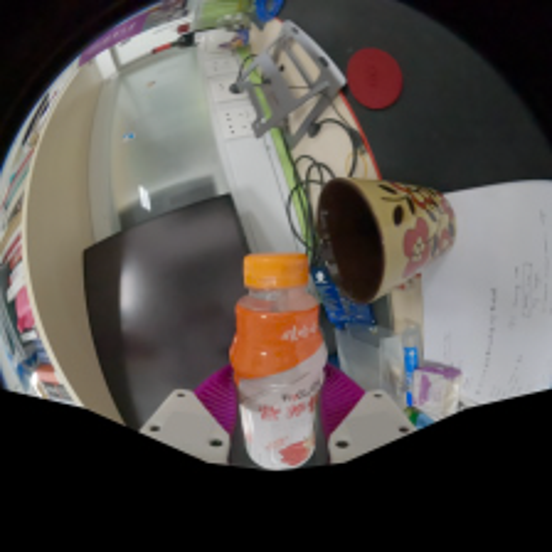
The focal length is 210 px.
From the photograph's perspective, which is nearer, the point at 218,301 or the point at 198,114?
the point at 218,301

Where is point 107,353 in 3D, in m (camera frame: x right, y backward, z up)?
(-0.286, -0.254, -0.132)

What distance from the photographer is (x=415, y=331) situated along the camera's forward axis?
0.740 feet

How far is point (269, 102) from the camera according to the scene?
295 mm

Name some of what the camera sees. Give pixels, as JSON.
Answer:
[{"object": "grey tabletop", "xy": [459, 112]}, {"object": "brown paper cup", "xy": [380, 237]}, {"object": "clear plastic bottle", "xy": [277, 370]}]

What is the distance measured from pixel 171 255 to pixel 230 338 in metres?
0.160

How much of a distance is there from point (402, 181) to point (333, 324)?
26.7 centimetres

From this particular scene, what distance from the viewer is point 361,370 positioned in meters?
0.289

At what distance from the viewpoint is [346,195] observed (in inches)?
5.94

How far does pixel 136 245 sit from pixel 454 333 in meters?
0.457

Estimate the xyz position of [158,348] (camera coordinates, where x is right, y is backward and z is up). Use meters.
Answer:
(-0.179, -0.276, -0.112)

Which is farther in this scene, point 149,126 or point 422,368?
point 149,126

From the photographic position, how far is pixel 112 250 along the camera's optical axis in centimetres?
29.4

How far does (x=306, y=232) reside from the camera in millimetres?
426

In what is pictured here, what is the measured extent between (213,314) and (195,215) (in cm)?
16.4

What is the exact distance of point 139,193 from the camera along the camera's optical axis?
37.4 centimetres

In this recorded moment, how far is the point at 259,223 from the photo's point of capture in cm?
41.6

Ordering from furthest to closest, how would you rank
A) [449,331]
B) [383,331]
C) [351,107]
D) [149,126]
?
[149,126] → [383,331] → [351,107] → [449,331]
